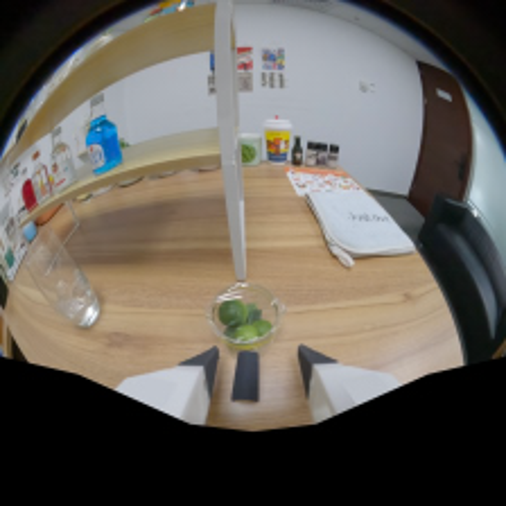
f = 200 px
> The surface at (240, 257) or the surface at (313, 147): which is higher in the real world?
The surface at (313, 147)
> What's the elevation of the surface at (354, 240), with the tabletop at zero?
2.1 centimetres
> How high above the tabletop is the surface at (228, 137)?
17.3 centimetres
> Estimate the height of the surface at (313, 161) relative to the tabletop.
2.3 centimetres
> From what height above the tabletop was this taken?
19.9 centimetres
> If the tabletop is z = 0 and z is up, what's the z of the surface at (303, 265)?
0.0 centimetres
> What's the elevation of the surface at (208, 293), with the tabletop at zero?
0.0 centimetres
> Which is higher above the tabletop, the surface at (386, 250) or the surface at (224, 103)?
The surface at (224, 103)
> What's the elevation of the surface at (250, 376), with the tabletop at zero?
4.5 centimetres
